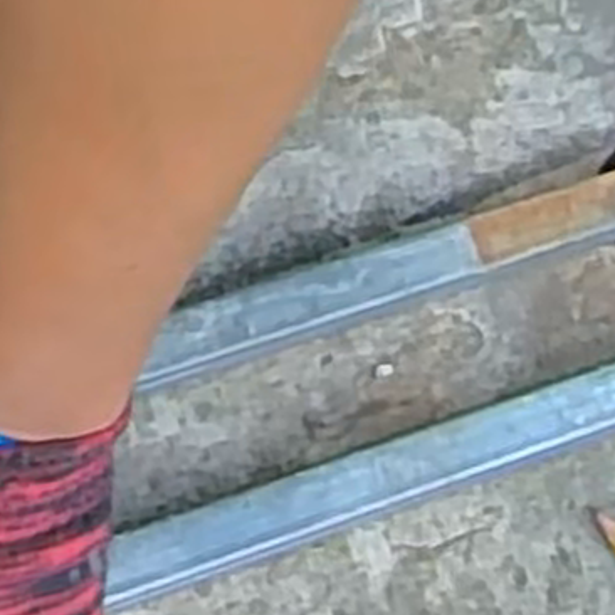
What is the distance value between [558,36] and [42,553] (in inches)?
11.30

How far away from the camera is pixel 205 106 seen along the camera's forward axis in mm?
266

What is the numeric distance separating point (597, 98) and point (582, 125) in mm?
14

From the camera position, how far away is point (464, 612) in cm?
44.1

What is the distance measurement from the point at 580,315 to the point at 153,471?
0.162 metres

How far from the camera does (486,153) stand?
0.504 m

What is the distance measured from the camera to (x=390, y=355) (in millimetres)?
473

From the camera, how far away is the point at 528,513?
0.454 metres

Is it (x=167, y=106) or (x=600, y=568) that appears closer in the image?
(x=167, y=106)

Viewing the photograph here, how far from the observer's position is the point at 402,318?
18.74 inches

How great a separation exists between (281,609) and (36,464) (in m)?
0.117

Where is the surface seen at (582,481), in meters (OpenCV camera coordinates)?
(0.093, 0.059, 0.459)

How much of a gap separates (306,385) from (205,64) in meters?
0.228

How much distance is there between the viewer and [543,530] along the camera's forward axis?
1.487ft

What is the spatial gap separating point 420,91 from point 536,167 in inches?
2.08

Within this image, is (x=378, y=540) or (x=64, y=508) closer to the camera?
(x=64, y=508)

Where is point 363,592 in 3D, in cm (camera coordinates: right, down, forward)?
(1.8, 9.3, 44.1)

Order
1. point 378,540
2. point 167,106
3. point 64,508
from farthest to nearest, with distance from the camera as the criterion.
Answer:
point 378,540 → point 64,508 → point 167,106

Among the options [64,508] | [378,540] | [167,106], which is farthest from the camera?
[378,540]

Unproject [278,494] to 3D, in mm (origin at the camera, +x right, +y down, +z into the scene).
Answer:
(-9, 60, 431)

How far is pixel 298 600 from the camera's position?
43.8 centimetres

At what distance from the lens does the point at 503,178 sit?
1.643 ft
